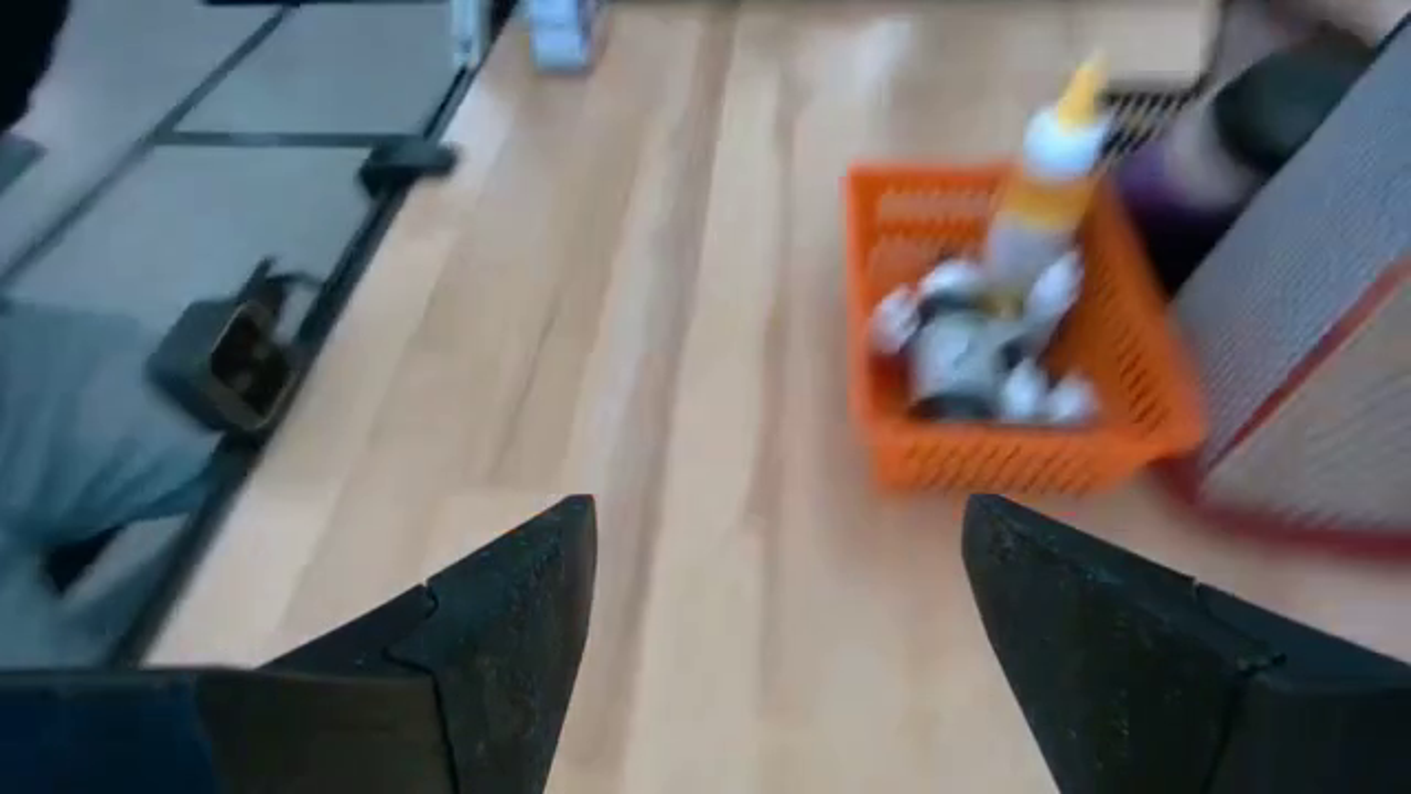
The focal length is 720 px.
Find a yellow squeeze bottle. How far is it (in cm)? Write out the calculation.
Position in the image: (1046, 195)
Edges: (1004, 298), (1099, 61)
Size in the image = sqrt((1099 - 1004)^2 + (298 - 61)^2) = 255 px
Actual size: about 9.9 cm
Distance = focal length * actual size / size in the image = 720 * 9.9 / 255 = 28.0 cm
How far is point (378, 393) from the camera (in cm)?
33.8
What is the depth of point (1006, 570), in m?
0.093
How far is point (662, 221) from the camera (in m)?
0.400
